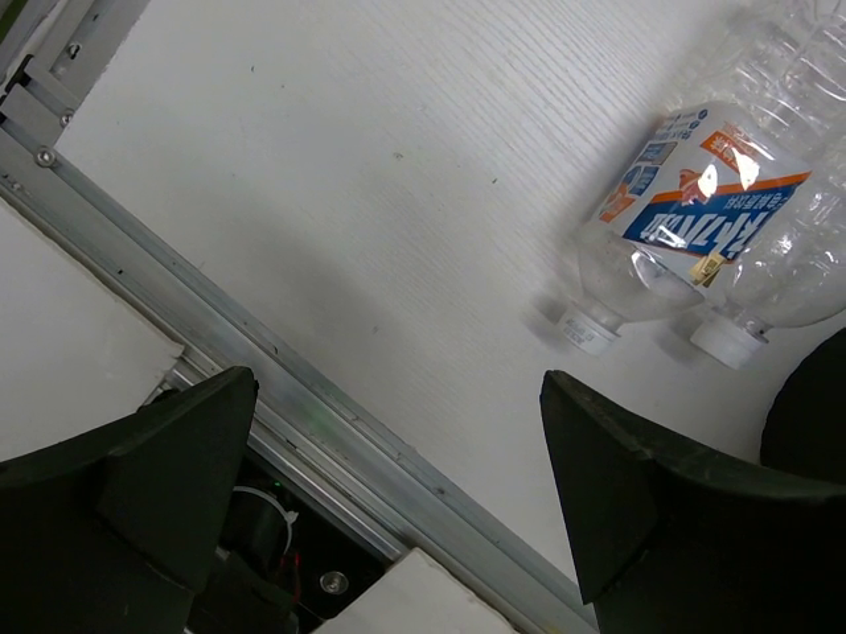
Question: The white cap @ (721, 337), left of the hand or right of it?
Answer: right

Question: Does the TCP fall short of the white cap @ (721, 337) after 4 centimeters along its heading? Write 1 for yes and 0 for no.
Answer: 1

